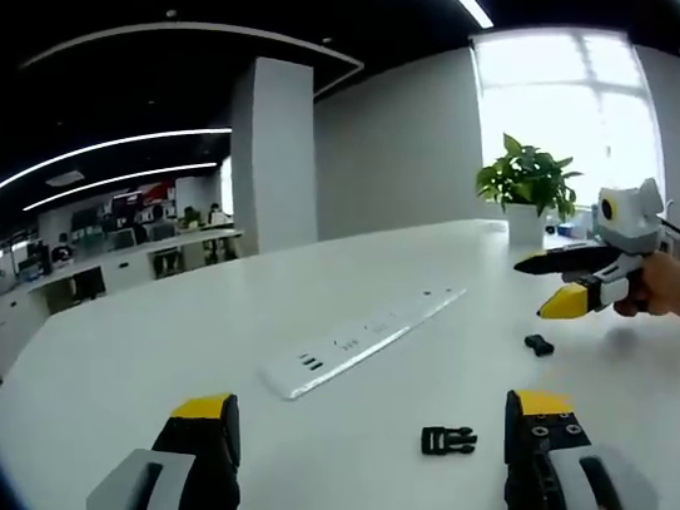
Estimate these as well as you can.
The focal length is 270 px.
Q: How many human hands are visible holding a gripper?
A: One human hand is visible holding a gripper.
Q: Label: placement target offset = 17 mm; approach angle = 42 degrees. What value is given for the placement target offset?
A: The placement target offset is 17 mm.
Q: Along the viewing direction, how far away is the long white power strip near (x=361, y=333)? No need to be exact. Reply in plain English.
A: The depth of the long white power strip near (x=361, y=333) is 26 centimetres.
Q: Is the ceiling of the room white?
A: No, the ceiling is black.
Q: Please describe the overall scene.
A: The photo shows a large white table in an office, with a long white object and small black plastic pieces resting on it. Gripper fingers with yellow tips appear at the bottom edge, and a hand holds another gripper at the right. A leafy green plant in a white pot stands near a bright window, and further desks are visible in the background.
